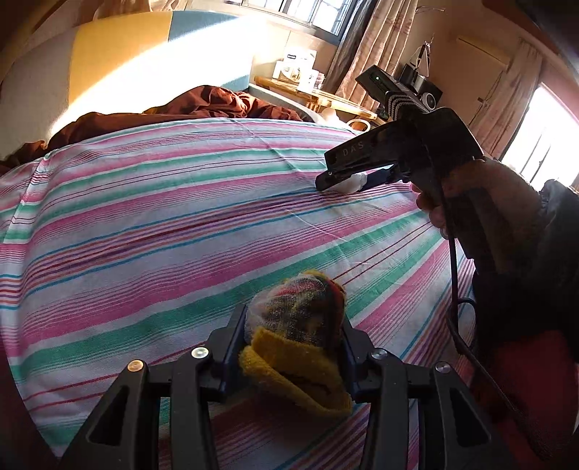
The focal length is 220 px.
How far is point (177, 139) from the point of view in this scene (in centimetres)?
25.1

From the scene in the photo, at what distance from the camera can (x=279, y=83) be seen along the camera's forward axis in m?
0.87

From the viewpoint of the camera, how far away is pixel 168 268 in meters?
0.13

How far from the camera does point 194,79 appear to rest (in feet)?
1.95

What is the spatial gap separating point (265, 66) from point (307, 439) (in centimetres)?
147.7

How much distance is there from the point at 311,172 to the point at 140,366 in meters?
0.28

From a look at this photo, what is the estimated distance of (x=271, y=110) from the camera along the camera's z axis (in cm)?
54.3

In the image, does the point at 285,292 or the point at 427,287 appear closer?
the point at 285,292

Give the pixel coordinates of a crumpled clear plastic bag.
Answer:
[351,183]

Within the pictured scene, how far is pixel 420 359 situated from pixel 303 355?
0.11 m

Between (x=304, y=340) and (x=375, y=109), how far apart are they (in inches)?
71.74

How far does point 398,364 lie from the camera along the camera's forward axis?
67 millimetres

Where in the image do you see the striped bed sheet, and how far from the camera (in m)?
(163,224), 0.151 m

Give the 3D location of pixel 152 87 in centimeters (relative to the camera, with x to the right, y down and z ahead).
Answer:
(-48.8, -59.6, 51.9)

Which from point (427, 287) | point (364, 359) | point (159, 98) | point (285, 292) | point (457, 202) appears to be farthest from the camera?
point (159, 98)

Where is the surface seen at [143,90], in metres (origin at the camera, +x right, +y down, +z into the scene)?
(-0.515, -0.580, 0.506)

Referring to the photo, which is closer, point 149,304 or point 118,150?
point 149,304

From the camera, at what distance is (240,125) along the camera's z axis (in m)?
0.33

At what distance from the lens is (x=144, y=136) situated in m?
0.24
